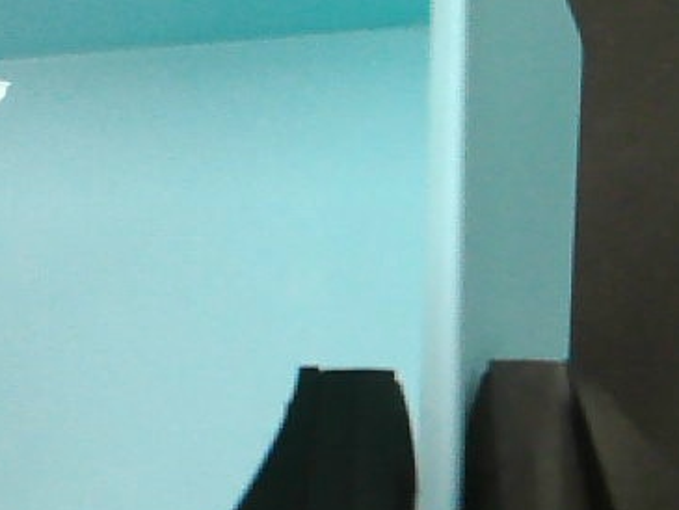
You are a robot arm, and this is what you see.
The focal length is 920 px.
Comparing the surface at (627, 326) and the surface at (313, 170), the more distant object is the surface at (627, 326).
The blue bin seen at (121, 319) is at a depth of 24 cm.
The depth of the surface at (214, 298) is 23 cm.
